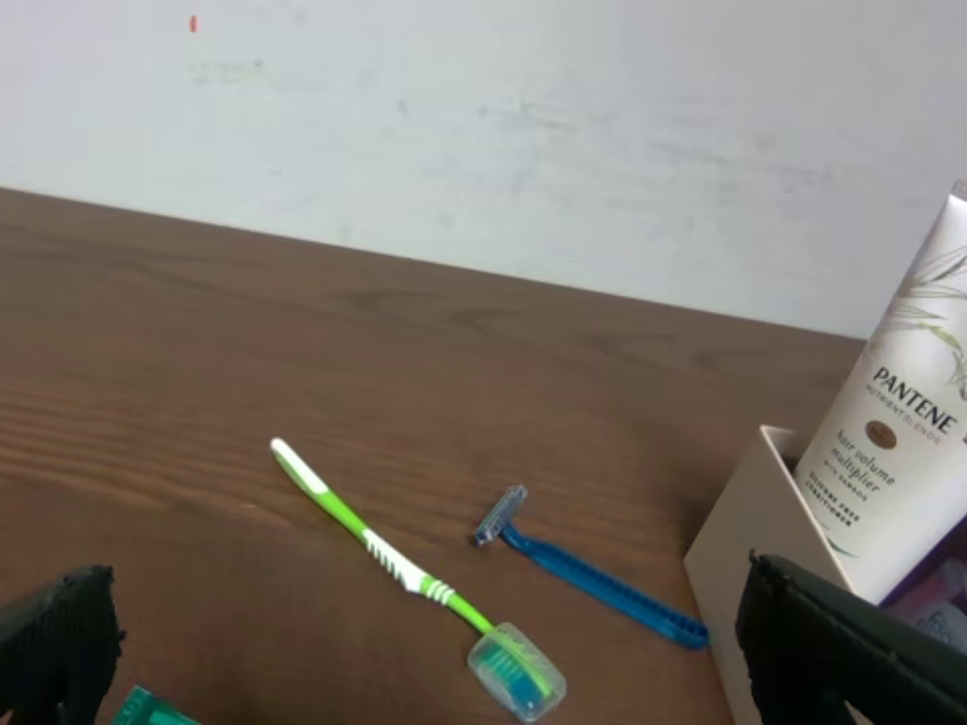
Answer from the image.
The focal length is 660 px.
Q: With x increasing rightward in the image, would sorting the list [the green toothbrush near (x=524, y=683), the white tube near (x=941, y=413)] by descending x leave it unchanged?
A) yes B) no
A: B) no
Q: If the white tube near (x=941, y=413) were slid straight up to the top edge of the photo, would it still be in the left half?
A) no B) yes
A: A) no
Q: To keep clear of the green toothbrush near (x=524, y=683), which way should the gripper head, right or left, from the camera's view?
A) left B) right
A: A) left
